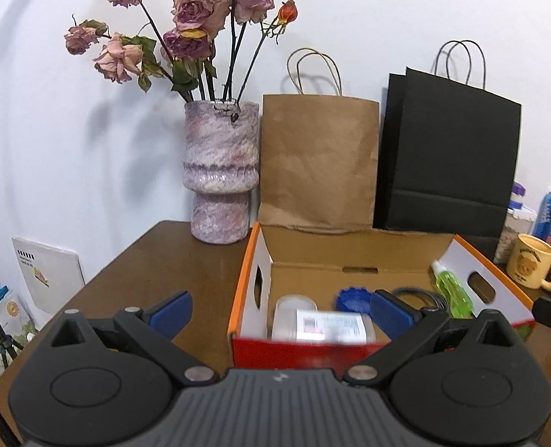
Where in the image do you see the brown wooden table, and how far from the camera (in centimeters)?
(153, 266), 39.7 centimeters

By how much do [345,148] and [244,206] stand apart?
20.0 centimetres

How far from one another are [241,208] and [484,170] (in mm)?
436

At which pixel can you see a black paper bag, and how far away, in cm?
(448, 154), 38.1 cm

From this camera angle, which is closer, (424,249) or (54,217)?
(424,249)

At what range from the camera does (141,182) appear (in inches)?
22.82

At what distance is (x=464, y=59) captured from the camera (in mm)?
402

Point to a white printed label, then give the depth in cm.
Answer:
(321, 324), 20.8 cm

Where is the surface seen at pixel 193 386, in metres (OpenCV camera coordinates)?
(-0.019, 0.038, 0.055)

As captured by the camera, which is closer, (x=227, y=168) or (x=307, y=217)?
(x=227, y=168)

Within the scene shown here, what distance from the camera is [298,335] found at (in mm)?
197

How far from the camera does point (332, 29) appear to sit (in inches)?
16.70

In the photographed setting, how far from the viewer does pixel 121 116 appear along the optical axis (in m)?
0.528

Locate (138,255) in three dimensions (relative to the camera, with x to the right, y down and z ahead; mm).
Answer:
(-226, 53, 421)

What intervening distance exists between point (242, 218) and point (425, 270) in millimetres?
329

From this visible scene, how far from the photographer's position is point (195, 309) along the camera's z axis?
1.035ft

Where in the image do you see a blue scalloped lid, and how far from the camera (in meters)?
(353, 299), 0.314 meters

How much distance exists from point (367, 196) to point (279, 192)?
0.155 m

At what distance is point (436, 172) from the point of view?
39.3 centimetres

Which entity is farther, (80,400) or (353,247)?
(353,247)

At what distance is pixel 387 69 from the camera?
43.9cm

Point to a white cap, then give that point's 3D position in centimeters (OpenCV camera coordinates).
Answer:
(438, 266), at (25.8, 6.9, 38.4)

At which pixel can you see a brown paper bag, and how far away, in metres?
(317, 161), 0.456 metres
